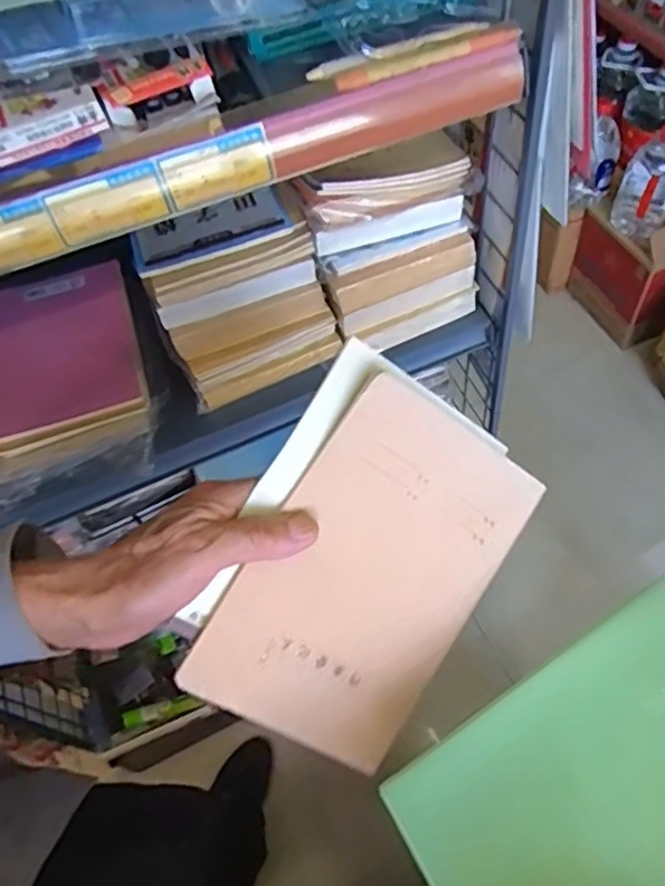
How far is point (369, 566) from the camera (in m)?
0.383
